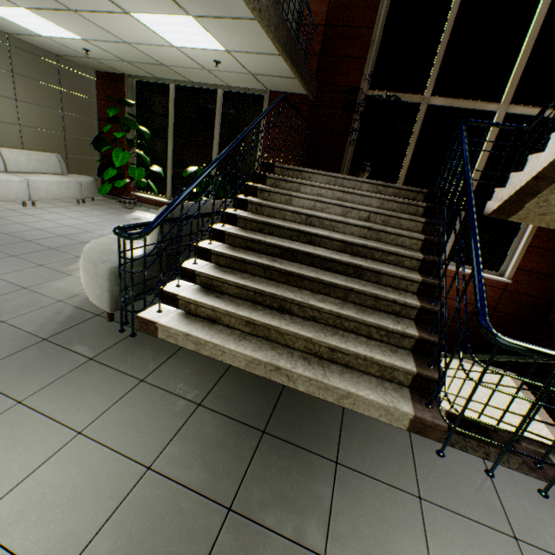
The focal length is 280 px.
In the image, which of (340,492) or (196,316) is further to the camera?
(196,316)

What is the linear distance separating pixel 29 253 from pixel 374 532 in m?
4.94

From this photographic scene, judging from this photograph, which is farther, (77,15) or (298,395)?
(77,15)

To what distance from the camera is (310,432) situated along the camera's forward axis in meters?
1.94

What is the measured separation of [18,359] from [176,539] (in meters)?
1.80

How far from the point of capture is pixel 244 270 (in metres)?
3.13

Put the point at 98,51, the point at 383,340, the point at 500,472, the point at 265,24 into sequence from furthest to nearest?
the point at 98,51 > the point at 265,24 > the point at 383,340 > the point at 500,472

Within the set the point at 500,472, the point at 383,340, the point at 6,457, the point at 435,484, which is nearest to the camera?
the point at 6,457

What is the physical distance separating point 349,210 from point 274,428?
111 inches

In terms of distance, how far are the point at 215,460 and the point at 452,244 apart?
6.52 metres

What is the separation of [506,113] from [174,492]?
24.8ft

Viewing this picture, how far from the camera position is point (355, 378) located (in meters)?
2.29

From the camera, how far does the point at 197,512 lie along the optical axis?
1.39 m

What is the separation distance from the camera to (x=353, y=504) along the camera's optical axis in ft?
5.09

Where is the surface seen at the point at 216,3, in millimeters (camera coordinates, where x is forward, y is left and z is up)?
(3164, 697, 3129)

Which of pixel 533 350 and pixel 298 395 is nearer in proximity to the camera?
pixel 533 350

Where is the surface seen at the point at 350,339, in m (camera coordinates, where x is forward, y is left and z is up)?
(2.51, -0.66, -0.56)

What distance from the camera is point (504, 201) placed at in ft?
11.1

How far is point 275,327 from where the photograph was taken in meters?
2.51

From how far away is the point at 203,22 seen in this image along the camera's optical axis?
3689 mm

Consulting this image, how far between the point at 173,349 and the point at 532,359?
10.1 feet

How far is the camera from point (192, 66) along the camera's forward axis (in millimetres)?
5559

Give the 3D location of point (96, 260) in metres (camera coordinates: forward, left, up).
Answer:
(2.58, 1.68, 0.16)
